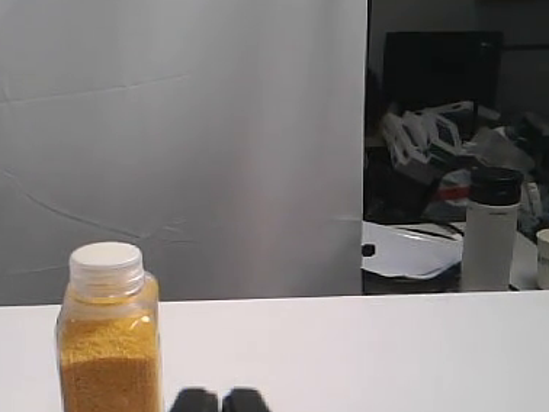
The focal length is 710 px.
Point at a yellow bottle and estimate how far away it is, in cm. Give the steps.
Pixel: (108, 373)
Endpoints: (60, 380), (160, 377)
Apparent size = √((160 − 60)² + (380 − 377)²) = 100 px
Physical size ≈ 5.3 cm
Depth = focal length × physical size ÷ apparent size = 710 × 5.3 ÷ 100 = 37.6 cm
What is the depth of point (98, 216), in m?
1.01
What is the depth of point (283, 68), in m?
0.93
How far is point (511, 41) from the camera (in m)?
2.63
